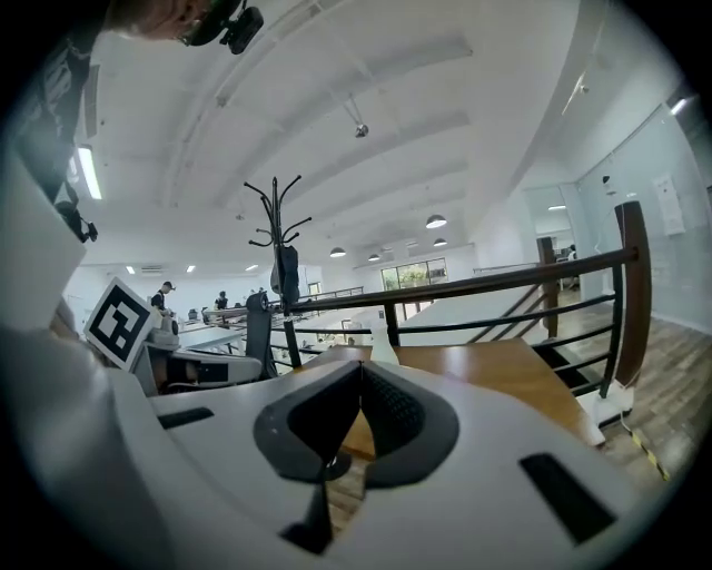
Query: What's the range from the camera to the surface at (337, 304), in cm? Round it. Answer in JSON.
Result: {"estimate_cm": 110}
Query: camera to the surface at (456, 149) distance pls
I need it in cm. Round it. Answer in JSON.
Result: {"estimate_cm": 274}
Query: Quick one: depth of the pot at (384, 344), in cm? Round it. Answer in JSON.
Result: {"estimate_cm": 52}
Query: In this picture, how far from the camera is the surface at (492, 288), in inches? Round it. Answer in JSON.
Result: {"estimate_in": 27}
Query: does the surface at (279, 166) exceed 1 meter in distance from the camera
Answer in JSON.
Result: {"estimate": true}
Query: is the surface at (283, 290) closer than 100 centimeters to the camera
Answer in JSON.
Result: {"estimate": true}
